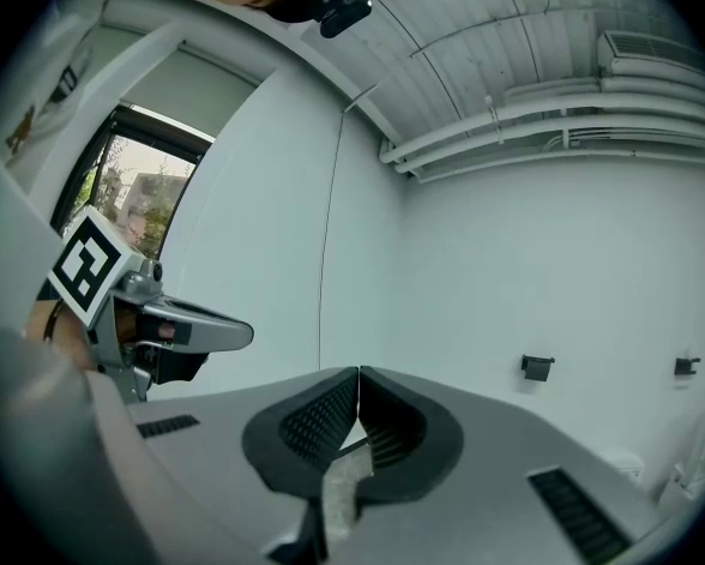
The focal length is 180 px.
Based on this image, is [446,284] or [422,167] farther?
[422,167]

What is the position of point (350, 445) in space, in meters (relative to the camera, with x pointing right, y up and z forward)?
(-0.034, -1.348, 1.204)

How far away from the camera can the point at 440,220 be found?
143.4cm

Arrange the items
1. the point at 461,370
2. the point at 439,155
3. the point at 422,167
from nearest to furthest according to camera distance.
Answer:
the point at 461,370
the point at 439,155
the point at 422,167

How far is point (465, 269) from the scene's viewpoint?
1189 millimetres

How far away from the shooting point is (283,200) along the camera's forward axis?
0.901 meters

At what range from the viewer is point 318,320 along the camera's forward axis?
1.067 m

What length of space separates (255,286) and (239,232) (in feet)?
0.876

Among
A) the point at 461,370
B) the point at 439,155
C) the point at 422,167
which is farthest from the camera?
the point at 422,167

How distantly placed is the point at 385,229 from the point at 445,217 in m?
0.543

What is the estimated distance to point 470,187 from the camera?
127.0cm

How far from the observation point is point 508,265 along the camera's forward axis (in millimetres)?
965

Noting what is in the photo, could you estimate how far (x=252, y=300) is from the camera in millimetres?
813

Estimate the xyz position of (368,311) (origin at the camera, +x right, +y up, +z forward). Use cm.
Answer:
(12.3, -22.2, 137.4)

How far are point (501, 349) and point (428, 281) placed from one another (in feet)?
2.419

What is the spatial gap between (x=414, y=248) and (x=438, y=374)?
107.2cm

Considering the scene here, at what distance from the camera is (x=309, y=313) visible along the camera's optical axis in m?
1.030

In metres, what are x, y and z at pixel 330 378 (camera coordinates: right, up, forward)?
(-0.012, -0.051, 0.090)

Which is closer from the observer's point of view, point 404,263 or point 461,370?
point 461,370

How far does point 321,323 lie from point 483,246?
1.256 meters

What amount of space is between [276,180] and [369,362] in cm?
142.1

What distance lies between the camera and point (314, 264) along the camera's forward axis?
1049 mm

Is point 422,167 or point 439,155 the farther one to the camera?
point 422,167
